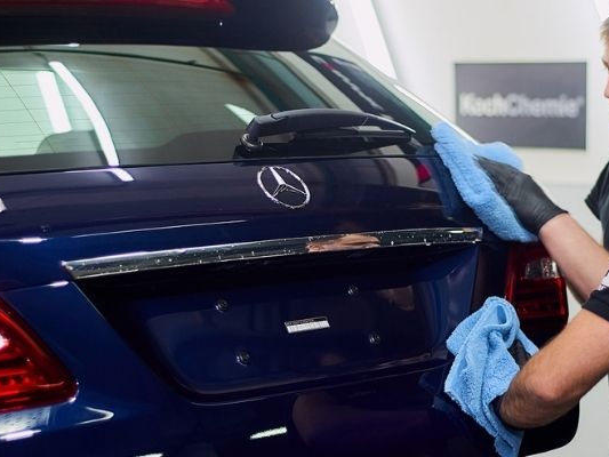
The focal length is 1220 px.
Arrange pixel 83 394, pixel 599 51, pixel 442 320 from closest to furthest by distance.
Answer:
pixel 83 394 → pixel 442 320 → pixel 599 51

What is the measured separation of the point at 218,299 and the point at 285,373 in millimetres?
145

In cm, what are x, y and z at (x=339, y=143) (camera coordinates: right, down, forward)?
(6, -13, 191)

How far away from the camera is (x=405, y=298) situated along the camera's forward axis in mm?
1859

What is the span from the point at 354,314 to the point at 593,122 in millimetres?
3001

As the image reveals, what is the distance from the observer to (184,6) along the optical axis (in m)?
2.01

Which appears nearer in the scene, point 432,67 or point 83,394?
point 83,394

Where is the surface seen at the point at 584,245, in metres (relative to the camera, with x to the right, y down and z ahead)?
(0.46, 0.03, 1.99)

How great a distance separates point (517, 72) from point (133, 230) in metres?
3.38

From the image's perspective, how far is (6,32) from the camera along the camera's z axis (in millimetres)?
1862

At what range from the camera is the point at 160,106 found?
1.87m

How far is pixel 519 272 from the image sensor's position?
6.52ft

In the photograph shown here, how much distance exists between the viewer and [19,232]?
1.55 meters

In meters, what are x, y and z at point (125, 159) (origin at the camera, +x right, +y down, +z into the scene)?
(-0.25, -0.10, 1.72)

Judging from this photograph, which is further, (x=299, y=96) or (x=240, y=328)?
(x=299, y=96)

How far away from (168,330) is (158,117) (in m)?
0.36

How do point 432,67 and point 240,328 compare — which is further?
point 432,67

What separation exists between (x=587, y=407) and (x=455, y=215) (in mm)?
2122

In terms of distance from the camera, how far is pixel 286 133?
186cm

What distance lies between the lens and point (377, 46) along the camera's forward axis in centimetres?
528

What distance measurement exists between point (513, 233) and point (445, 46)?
3.17 metres

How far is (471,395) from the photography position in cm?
183

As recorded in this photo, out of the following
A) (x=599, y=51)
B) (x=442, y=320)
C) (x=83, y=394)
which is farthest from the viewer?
(x=599, y=51)
